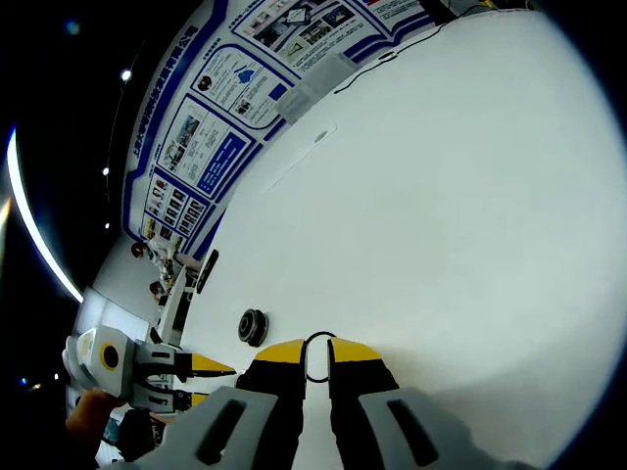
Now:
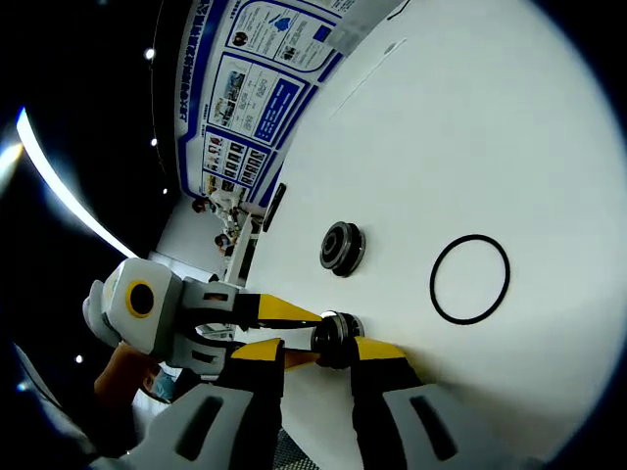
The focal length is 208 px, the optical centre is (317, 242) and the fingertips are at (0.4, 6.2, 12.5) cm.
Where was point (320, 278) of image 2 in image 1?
[238, 346]
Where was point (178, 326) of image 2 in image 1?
[135, 377]
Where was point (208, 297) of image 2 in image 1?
[155, 355]
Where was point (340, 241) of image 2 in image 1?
[250, 323]
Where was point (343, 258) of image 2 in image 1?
[252, 335]
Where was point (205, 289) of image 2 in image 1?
[152, 349]
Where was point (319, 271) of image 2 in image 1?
[238, 341]
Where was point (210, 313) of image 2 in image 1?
[157, 367]
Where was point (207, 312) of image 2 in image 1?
[155, 366]
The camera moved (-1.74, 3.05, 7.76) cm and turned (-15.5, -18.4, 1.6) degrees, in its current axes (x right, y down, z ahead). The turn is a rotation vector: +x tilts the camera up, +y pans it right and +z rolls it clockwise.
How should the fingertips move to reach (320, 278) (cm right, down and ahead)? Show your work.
Match in image 1: (238, 346)
Lens distortion: too large to triangulate
Estimated depth ≈ 21.2 cm
Right of the camera = (x - centre x) × depth / focal length = (320 - 317) × 21.2 / 208 = 0.3 cm
Down from the camera = (y - centre y) × depth / focal length = (278 - 242) × 21.2 / 208 = 3.7 cm
Offset = (right, down, depth) - fingertips = (0.3, 3.7, 21.2) - (0.4, 6.2, 12.5) = (-0.1, -2.5, 8.7) cm
Is that point where the fingertips would close? no
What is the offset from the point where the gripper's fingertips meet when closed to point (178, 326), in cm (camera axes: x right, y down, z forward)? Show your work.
Match in image 1: (135, 377)
Lens distortion: too large to triangulate
Estimated depth ≈ 13.4 cm
Right of the camera ≈ -11.5 cm
Down from the camera ≈ 7.0 cm
Offset = (right, down, depth) - fingertips = (-11.5, 7.0, 13.4) - (0.4, 6.2, 12.5) = (-11.9, 0.8, 0.9) cm
Is that point where the fingertips would close? no
